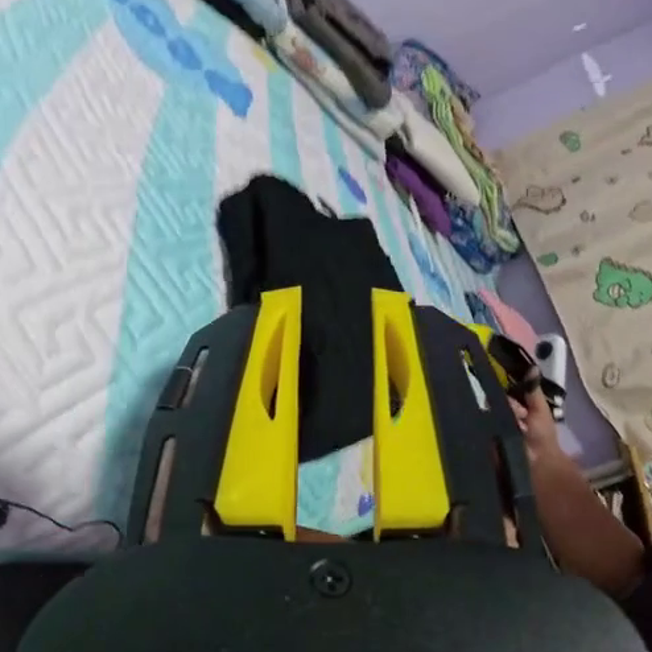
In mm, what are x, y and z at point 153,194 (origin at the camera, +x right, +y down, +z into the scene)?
(-132, -97, 254)

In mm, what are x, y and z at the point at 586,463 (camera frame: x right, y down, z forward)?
(1092, 610, 1287)

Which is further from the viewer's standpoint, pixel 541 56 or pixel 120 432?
pixel 541 56

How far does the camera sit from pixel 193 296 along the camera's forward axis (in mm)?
252

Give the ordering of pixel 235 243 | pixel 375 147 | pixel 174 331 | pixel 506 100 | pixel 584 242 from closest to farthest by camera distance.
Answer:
pixel 174 331 → pixel 235 243 → pixel 375 147 → pixel 584 242 → pixel 506 100

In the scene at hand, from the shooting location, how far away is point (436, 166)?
101.0 cm

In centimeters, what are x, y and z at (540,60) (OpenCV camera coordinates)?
(138.1, -169.0, 175.1)

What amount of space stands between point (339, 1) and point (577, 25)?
2035 millimetres

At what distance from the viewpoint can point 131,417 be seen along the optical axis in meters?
0.189

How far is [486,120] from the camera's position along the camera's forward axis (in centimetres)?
197.3

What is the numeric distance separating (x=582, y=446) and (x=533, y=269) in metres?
0.876

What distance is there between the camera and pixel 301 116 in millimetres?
621

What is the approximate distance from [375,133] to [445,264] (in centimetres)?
52.8

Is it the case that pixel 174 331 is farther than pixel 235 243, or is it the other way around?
pixel 235 243

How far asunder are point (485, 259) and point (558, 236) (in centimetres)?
38.2

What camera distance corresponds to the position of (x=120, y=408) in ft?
0.607

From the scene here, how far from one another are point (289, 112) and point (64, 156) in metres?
0.475

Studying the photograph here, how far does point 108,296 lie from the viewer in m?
0.193

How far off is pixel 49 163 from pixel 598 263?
6.042ft

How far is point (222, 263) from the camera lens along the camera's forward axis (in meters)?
0.294

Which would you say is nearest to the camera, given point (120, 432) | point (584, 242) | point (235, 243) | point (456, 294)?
point (120, 432)

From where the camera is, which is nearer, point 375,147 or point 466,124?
point 375,147

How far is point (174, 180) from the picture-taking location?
0.926 feet
